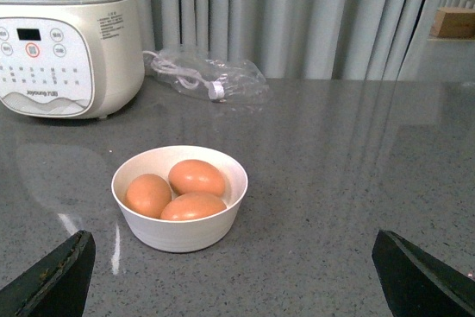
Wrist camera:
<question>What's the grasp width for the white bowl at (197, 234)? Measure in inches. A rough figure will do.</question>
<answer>4 inches</answer>
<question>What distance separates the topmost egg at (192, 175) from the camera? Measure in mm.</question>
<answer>327 millimetres</answer>
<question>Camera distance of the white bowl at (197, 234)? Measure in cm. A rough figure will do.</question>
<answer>27 centimetres</answer>
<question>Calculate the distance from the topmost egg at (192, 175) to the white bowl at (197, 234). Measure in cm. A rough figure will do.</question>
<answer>7 centimetres</answer>
